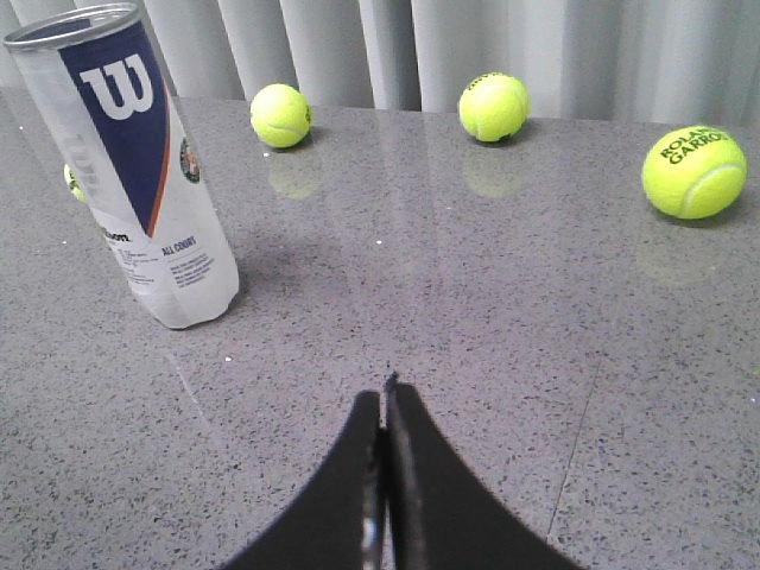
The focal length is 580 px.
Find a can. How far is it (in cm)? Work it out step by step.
Position in the image: (137, 166)
Endpoints: (81, 186), (190, 145)
Size in the image = √((190 - 81)² + (186 - 145)²) = 116 px
True size ≈ 6.8 cm
Depth = focal length × true size / size in the image = 580 × 6.8 / 116 = 34.0 cm
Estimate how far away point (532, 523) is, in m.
0.278
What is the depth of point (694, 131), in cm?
43.1
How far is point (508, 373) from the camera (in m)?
0.353
